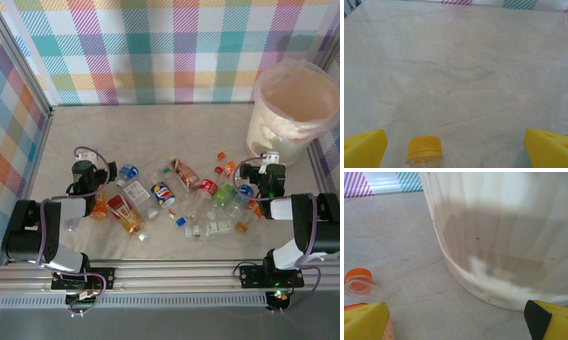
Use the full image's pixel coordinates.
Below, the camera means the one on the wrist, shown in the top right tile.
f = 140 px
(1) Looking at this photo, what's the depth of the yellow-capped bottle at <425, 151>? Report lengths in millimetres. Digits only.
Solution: 113
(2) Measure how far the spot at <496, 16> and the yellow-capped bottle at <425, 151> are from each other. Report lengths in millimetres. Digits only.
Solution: 342
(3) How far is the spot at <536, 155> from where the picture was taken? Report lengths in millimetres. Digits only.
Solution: 82
